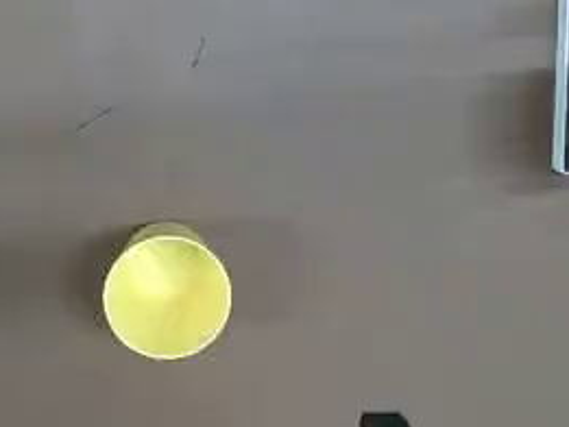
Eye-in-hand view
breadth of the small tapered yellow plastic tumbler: 7.9 cm
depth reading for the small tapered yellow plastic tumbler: 53.0 cm
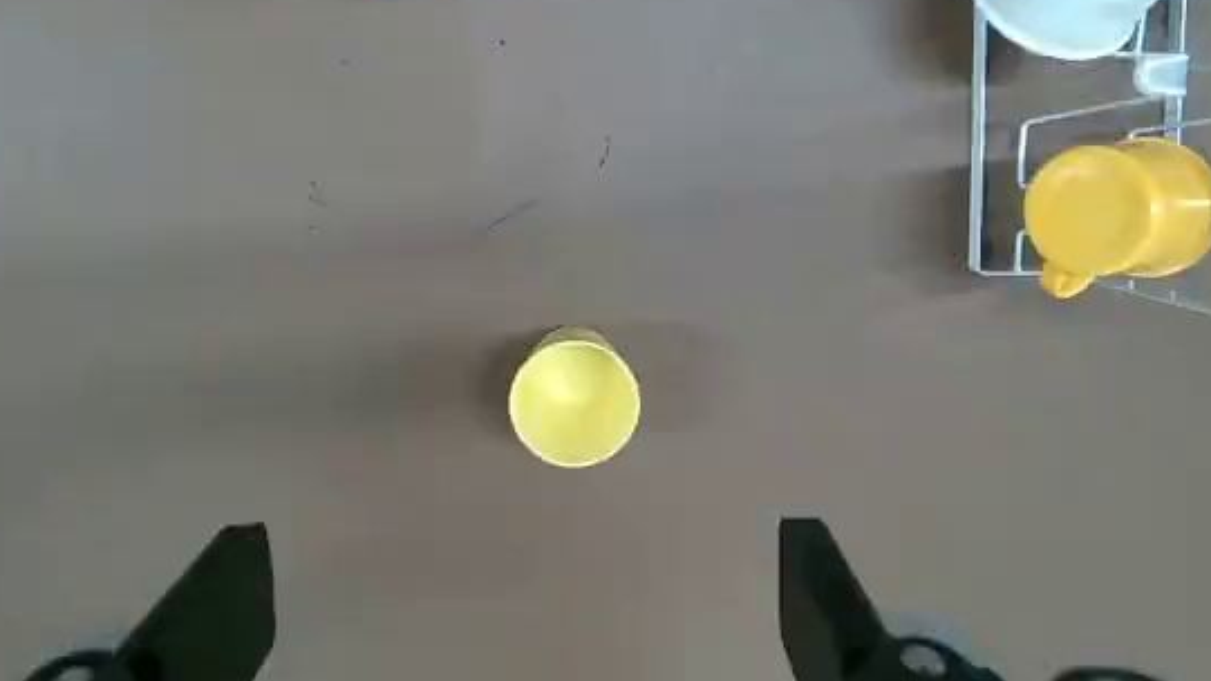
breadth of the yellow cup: 8.0 cm
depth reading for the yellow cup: 53.4 cm
